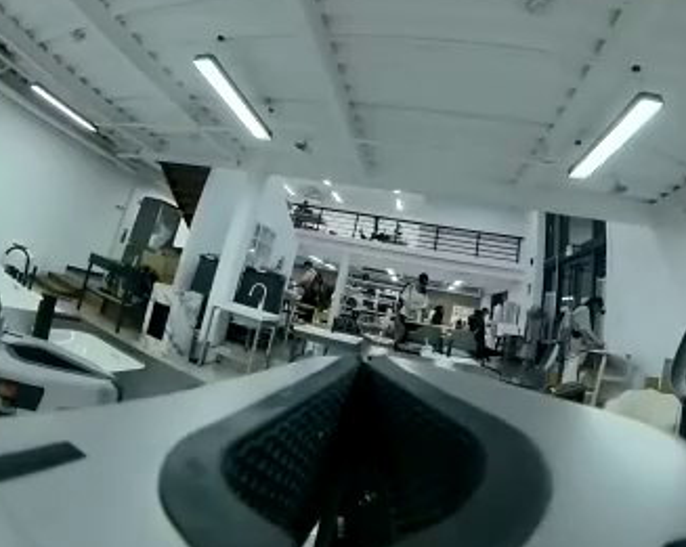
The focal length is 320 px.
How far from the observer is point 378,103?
2.635 meters

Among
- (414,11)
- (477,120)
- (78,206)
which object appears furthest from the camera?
(78,206)

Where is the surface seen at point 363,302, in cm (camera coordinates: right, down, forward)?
(32.1, 46.2, 494.2)

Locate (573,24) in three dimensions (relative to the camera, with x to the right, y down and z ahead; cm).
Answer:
(141.3, -144.3, 121.0)

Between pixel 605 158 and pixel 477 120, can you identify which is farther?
pixel 477 120

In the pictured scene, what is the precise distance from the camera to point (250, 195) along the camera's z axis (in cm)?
422.2

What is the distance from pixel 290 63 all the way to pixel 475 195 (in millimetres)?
2739

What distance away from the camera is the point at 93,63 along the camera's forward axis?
2.693 metres

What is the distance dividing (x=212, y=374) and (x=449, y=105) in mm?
3991

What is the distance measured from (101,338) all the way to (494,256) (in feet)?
16.117

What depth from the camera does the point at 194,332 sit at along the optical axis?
13.979 feet

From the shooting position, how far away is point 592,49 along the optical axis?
4.369 feet

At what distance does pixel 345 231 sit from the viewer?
15.871 feet

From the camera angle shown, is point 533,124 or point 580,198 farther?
point 580,198

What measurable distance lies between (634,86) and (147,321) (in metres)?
5.671

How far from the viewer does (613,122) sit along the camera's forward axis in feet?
5.098

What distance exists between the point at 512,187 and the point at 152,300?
16.227ft

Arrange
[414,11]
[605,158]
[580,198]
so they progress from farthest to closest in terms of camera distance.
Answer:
[580,198]
[605,158]
[414,11]

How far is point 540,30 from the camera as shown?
4.436ft

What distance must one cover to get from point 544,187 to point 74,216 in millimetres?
7158

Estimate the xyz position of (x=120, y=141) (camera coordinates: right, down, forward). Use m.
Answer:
(-3.865, -2.054, 4.449)

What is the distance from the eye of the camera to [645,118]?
1.337 m

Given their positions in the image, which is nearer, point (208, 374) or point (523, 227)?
point (208, 374)
